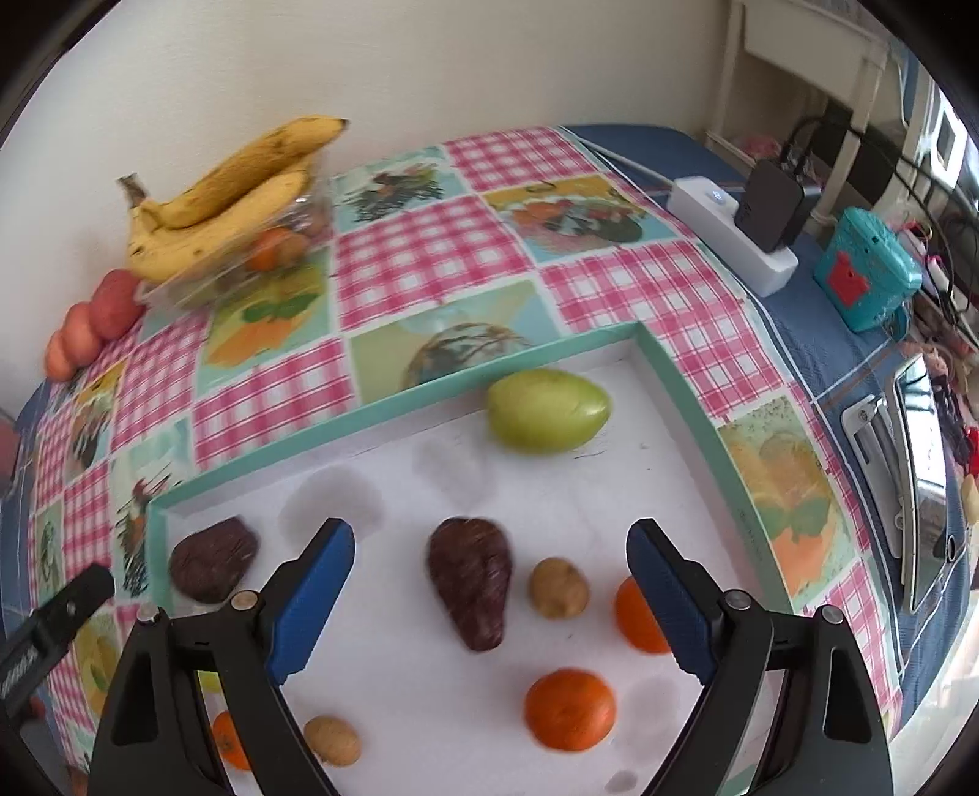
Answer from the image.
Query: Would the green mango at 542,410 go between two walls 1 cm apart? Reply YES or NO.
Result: NO
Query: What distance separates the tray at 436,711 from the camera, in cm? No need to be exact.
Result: approximately 12 cm
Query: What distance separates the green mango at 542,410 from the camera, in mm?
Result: approximately 145 mm
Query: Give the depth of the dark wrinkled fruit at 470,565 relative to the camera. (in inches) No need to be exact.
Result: approximately 5 in
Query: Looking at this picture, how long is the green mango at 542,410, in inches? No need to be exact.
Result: approximately 2 in
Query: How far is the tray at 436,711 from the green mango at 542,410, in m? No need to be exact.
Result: approximately 0.13 m
